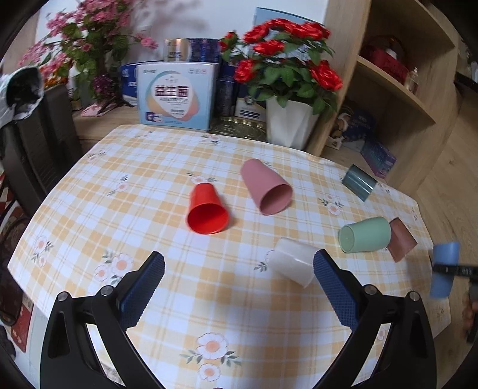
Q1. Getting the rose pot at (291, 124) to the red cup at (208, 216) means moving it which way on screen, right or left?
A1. Left.

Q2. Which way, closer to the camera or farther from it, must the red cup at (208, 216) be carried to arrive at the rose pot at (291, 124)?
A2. Farther.

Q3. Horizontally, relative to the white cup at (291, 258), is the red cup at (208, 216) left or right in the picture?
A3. Left.

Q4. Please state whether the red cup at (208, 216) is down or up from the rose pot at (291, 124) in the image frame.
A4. Down.

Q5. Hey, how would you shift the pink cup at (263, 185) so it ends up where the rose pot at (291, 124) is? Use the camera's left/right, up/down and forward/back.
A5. Right 0.109 m, up 0.187 m and forward 0.165 m.

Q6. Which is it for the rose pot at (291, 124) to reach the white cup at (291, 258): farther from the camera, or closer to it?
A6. Closer.

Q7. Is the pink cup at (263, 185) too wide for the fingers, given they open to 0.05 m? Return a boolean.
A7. True

